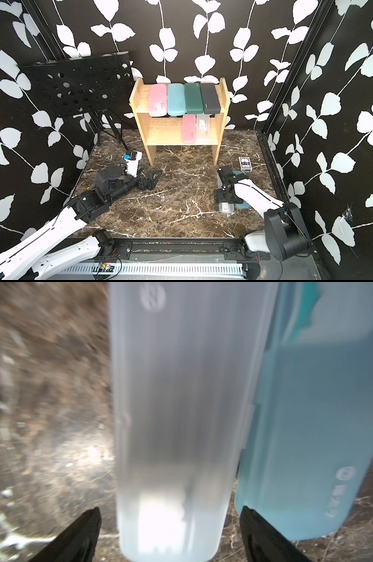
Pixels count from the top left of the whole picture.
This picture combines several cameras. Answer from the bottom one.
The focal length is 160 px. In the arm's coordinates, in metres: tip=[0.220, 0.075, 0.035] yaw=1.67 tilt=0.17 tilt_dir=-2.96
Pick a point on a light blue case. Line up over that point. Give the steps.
Light blue case: pixel (310, 427)
Where the gripper would land: (169, 484)
Error right in the picture ≈ 0.084 m
Error up in the picture ≈ 0.049 m
Picture right, in the arm's axes = (cos(yaw), sin(yaw)) = (cos(1.67), sin(1.67)) = (-0.099, 0.995)
Picture up, in the arm's axes = (-sin(yaw), cos(yaw)) = (-0.995, -0.099)
Move = error right × picture right + error up × picture up = 0.084 × (-0.099, 0.995) + 0.049 × (-0.995, -0.099) = (-0.057, 0.079) m
New position = tip + move = (0.220, 0.075) + (-0.057, 0.079) = (0.163, 0.154) m
Distance to move = √((-0.057)² + 0.079²) = 0.097 m
Lined up to begin with (within 0.02 m)? 0.097 ≥ 0.02, so no
